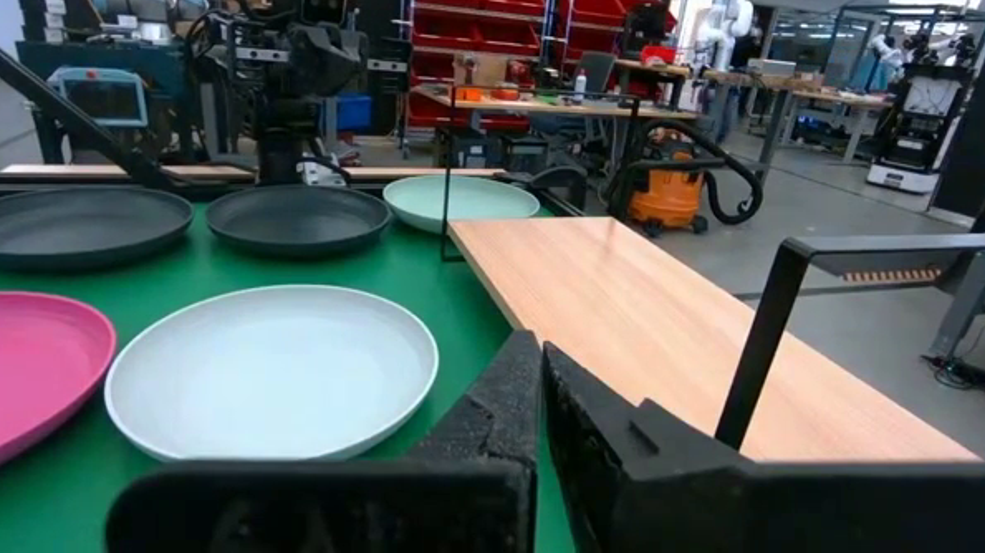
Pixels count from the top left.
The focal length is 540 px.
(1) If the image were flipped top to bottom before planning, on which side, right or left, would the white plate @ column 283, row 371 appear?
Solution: Left
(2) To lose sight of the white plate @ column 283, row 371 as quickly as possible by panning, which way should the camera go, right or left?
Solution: Right
